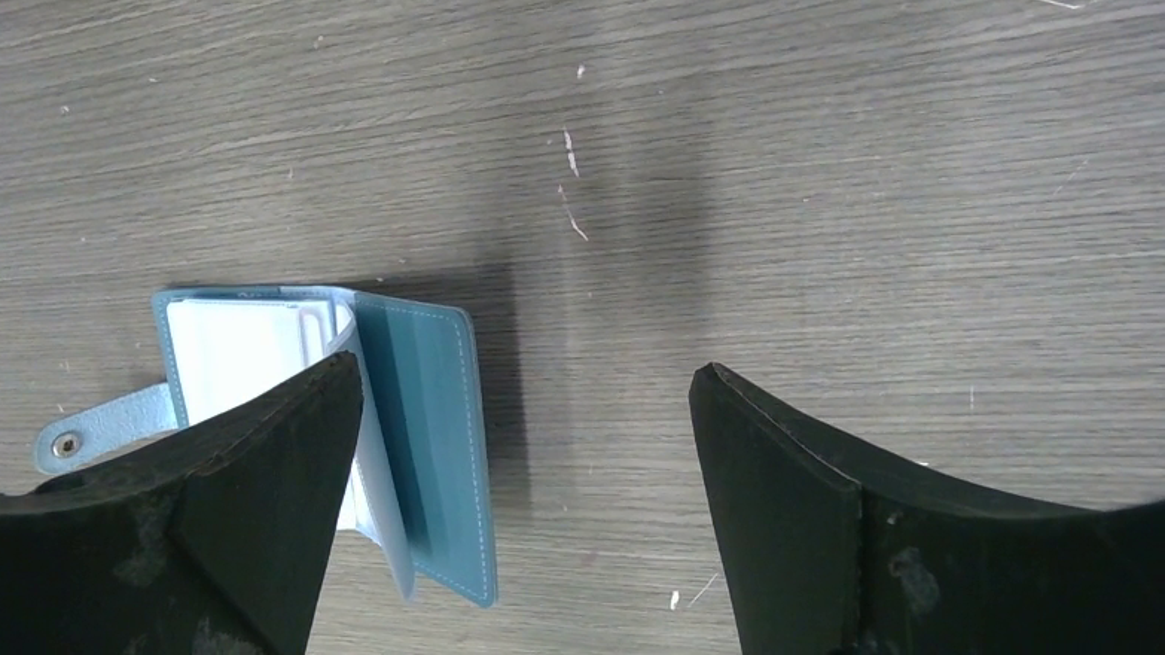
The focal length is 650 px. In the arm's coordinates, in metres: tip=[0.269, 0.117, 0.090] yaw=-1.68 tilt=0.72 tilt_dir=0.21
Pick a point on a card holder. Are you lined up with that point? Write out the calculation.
Card holder: at (243, 335)
Spot straight below the gripper: (589, 303)
Error right in the picture: about -0.134 m
Error up in the picture: about -0.018 m
Picture right, in the arm's axes = (cos(yaw), sin(yaw)) = (cos(-1.68), sin(-1.68)) = (-0.109, -0.994)
Picture up, in the arm's axes = (-sin(yaw), cos(yaw)) = (0.994, -0.109)
Move = error right * picture right + error up * picture up = -0.134 * (-0.109, -0.994) + (-0.018) * (0.994, -0.109) = (-0.003, 0.135) m
Target = tip + move = (0.269, 0.117) + (-0.003, 0.135) = (0.266, 0.252) m
Length of the move = sqrt((-0.003)^2 + 0.135^2) = 0.135 m
Lined up (within 0.02 m)? 0.135 >= 0.02, so no
